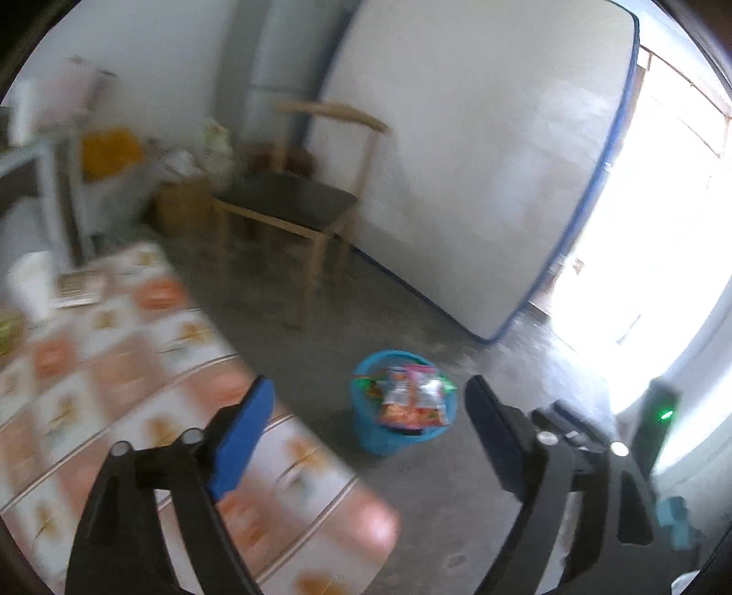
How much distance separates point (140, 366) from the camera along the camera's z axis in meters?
0.239

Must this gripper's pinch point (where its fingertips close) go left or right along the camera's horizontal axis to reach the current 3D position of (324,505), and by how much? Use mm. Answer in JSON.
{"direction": "left", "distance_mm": 37}

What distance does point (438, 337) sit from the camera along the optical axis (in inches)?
45.65

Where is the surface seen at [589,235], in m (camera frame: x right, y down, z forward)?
(2.201, -0.716, 2.071)

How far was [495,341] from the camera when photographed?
46.19 inches

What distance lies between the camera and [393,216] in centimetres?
127.5

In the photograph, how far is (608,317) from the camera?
6.640 ft

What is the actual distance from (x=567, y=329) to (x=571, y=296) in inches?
25.63

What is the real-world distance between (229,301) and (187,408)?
2.754ft

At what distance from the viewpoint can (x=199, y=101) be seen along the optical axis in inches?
50.31

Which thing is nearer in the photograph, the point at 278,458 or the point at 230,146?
the point at 278,458

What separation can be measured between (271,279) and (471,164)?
95.5 cm

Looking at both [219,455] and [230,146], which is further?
[230,146]

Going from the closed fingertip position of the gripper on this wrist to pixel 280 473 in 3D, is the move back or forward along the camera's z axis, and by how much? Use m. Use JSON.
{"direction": "forward", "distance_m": 0.085}

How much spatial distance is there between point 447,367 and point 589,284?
7.862ft

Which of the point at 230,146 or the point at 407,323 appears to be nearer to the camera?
the point at 407,323

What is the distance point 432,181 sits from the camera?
3.603ft

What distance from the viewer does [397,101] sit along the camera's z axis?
1.038 meters

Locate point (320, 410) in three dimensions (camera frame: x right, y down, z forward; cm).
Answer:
(-13.2, 30.1, 77.6)

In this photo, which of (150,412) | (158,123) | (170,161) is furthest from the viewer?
(158,123)

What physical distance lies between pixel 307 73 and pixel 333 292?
1.315 metres

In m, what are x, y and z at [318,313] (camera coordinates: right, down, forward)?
(-0.184, 0.022, 1.076)

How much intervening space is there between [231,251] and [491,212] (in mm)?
1160

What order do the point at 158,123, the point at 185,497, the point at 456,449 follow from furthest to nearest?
the point at 158,123
the point at 456,449
the point at 185,497

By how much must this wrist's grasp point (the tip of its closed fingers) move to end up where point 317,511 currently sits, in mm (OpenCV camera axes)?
(-42, 144, 67)

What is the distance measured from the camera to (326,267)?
1.320m

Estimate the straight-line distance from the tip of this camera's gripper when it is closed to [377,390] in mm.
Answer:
536
